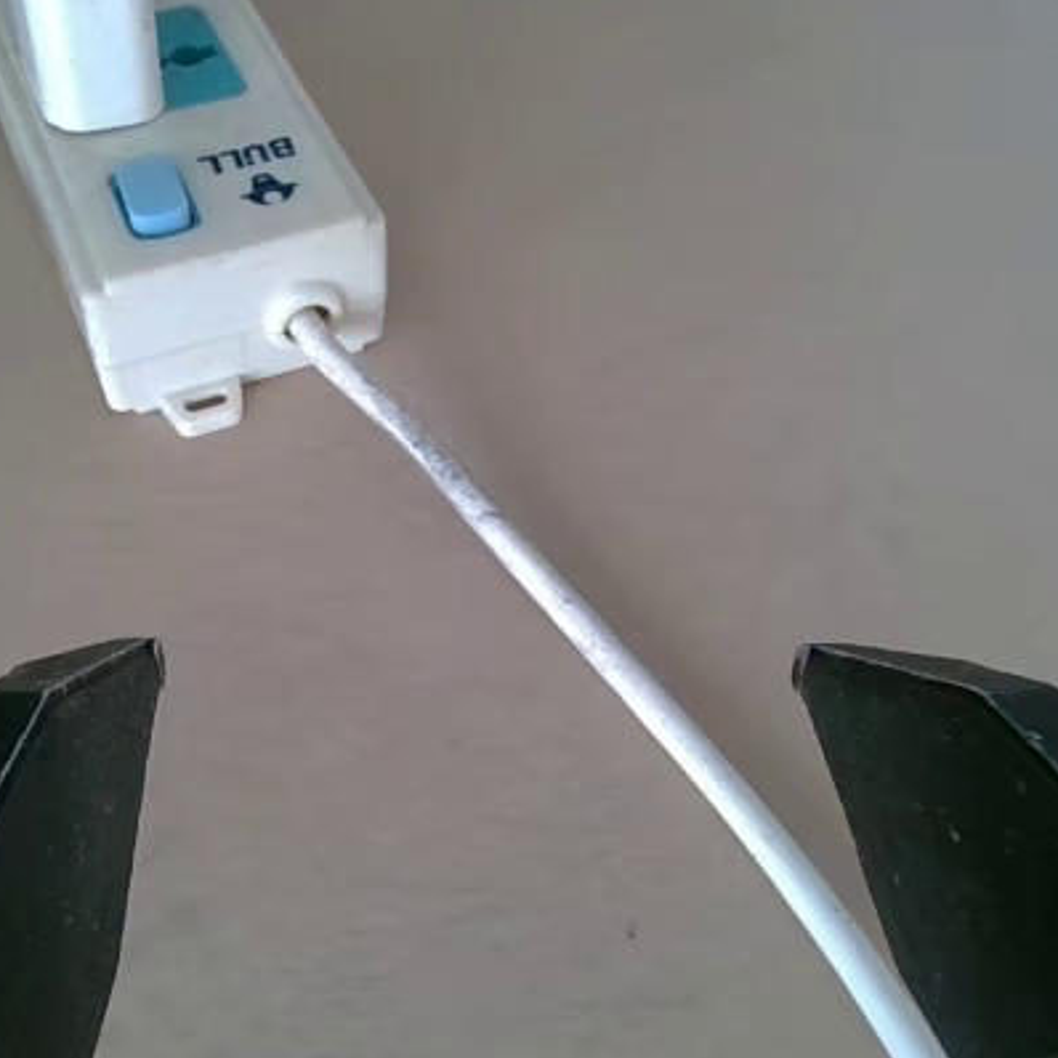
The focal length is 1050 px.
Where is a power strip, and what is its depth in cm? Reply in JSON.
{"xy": [216, 216], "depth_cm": 20.3}
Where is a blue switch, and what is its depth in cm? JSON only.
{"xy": [152, 195], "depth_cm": 19.9}
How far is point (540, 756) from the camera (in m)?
0.198
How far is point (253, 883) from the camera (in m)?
0.181
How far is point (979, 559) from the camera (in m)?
0.231
